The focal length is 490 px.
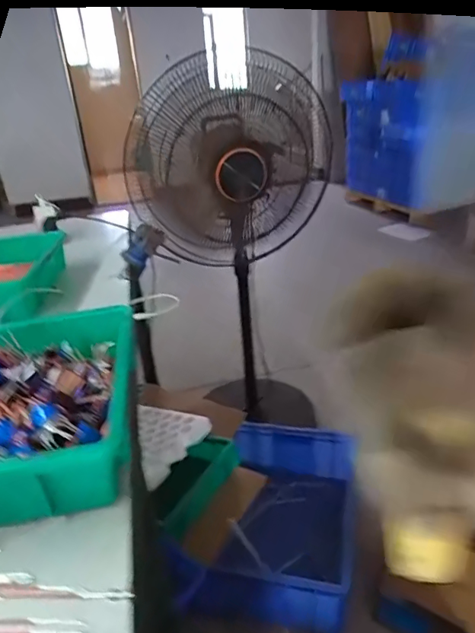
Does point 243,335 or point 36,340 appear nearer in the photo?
point 36,340

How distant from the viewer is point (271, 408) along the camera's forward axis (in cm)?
190.6

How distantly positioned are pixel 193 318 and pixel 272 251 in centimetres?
33.9

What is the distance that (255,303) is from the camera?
1.787 meters

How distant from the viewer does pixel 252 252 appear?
1.506 metres

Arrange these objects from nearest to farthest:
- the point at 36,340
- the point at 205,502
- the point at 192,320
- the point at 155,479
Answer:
the point at 36,340 < the point at 155,479 < the point at 205,502 < the point at 192,320

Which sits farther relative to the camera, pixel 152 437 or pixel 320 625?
pixel 152 437

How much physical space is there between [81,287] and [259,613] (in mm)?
781

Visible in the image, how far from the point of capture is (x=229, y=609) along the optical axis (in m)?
1.024

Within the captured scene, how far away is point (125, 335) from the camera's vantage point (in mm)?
586

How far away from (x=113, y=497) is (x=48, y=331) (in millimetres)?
296

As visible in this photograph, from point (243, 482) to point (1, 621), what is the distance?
0.972 meters

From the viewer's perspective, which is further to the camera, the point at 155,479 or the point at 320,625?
the point at 155,479

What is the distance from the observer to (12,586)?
38.1 cm

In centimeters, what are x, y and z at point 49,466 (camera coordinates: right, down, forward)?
(-15.3, 12.2, 39.9)

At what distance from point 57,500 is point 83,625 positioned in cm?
10.5

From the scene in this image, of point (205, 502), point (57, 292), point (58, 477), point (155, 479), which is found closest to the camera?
point (58, 477)

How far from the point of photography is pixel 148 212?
138.6 cm

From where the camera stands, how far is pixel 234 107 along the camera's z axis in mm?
1357

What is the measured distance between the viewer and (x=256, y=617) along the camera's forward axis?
1017 millimetres

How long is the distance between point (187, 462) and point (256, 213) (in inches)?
27.47

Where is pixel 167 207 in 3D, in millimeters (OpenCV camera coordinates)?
(-191, -300, 1352)

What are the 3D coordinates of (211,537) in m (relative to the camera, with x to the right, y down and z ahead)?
(-0.065, 0.568, 1.262)
